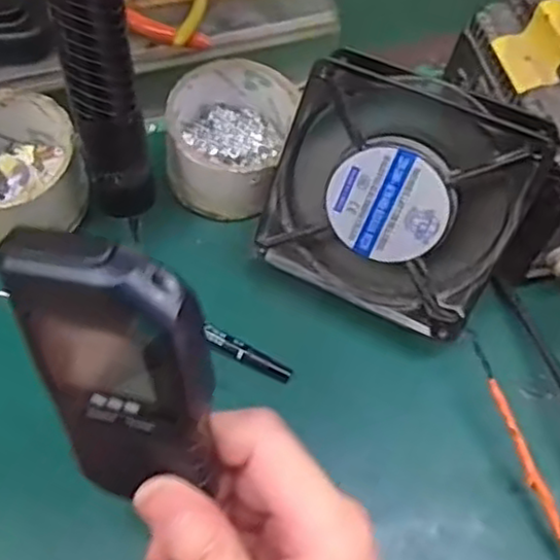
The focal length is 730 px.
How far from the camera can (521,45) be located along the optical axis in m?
0.412

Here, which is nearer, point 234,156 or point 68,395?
point 68,395

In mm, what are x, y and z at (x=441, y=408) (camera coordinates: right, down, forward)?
(89, 71, 438)

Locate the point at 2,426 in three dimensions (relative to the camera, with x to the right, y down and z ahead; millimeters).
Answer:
(-219, 115, 560)

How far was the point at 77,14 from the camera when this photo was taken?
320 mm

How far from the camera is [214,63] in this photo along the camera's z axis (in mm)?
436

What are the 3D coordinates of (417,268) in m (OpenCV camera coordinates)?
(0.069, -0.007, 0.392)

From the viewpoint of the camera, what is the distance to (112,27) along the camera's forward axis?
330 mm

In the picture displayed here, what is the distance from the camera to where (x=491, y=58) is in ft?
1.370

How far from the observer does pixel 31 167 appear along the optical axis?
445 mm

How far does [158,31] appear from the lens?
43.5 cm

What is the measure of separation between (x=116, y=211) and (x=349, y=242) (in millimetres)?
127

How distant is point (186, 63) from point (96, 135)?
9.4 cm

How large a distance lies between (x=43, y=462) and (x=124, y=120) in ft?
1.149

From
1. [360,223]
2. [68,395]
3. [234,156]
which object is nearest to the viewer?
[68,395]

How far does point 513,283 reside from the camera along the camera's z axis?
0.444 m

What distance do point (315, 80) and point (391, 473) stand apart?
0.228m

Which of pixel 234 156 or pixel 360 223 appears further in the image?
pixel 234 156

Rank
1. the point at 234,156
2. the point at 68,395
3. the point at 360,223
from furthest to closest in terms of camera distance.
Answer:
the point at 234,156 → the point at 360,223 → the point at 68,395

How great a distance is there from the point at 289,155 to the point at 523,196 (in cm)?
11.6

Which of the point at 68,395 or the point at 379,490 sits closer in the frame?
the point at 68,395

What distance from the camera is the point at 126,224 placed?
407 mm

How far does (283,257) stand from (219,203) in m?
0.054
